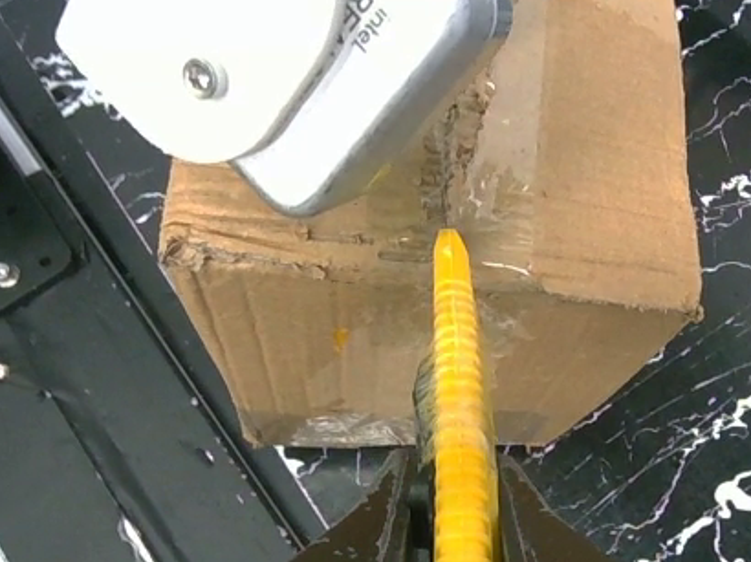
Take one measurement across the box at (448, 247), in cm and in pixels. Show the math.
Physical size ≈ 18.3 cm
Edge pixels: (229, 386), (682, 99)
Size in the image = sqrt((682 - 229)^2 + (386 - 99)^2) = 536 px
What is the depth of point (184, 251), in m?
0.183
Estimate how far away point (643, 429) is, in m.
0.379
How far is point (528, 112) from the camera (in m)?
0.199
